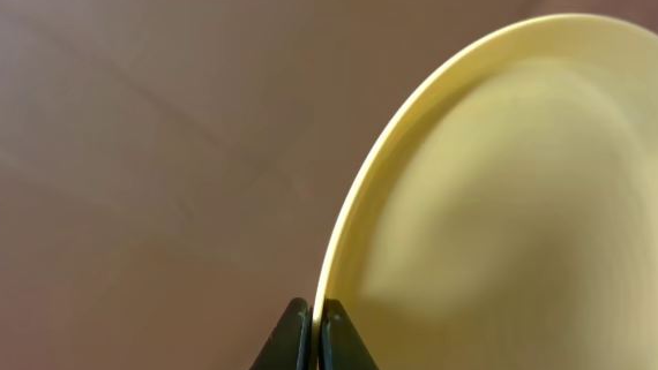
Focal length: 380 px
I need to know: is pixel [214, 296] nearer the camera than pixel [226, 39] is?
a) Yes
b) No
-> b)
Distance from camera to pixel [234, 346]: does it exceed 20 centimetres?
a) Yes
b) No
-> a)
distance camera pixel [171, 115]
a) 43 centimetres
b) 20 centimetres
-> a)
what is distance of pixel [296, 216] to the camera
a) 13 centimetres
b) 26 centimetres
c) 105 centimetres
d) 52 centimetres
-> d)
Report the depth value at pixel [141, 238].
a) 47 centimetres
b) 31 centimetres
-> a)
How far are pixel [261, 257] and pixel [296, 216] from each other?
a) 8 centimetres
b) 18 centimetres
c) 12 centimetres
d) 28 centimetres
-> a)
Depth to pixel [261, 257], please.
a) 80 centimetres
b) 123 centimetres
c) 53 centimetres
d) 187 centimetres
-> c)
